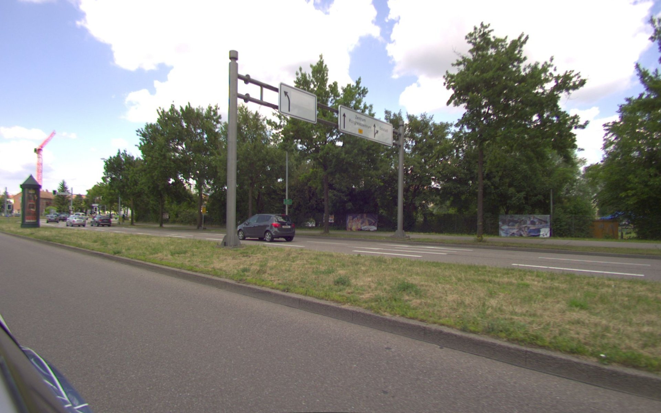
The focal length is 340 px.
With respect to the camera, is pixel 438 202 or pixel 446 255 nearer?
pixel 446 255

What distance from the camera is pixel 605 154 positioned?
2284 cm

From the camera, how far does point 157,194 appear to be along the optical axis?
43.5 meters

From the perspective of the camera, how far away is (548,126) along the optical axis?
15.2 m

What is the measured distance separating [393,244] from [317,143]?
7.97 metres

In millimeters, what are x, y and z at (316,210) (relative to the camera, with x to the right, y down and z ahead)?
(-1001, 580, 37151)

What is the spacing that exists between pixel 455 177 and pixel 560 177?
720cm

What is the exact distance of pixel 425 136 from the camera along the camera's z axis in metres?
30.6

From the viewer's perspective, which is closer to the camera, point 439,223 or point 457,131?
point 457,131

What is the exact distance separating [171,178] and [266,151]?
765 inches

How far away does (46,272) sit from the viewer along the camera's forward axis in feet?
29.4

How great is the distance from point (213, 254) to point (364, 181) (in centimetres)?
1662

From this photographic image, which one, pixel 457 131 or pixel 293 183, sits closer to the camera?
pixel 457 131

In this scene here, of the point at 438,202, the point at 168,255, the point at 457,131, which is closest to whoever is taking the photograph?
the point at 168,255

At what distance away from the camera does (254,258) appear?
32.6 feet

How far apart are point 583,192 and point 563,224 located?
102 feet

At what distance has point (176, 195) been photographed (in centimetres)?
4442

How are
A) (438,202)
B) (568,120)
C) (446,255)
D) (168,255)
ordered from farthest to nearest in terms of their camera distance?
(438,202) → (568,120) → (446,255) → (168,255)

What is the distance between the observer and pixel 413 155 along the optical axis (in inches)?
1200

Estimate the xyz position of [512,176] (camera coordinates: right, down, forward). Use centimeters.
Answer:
(1419, -217, 2603)

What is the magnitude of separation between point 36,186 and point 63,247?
27.4 m

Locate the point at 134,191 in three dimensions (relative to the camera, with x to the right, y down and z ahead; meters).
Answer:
(-27.22, -1.89, 49.00)

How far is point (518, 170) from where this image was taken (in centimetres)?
2615
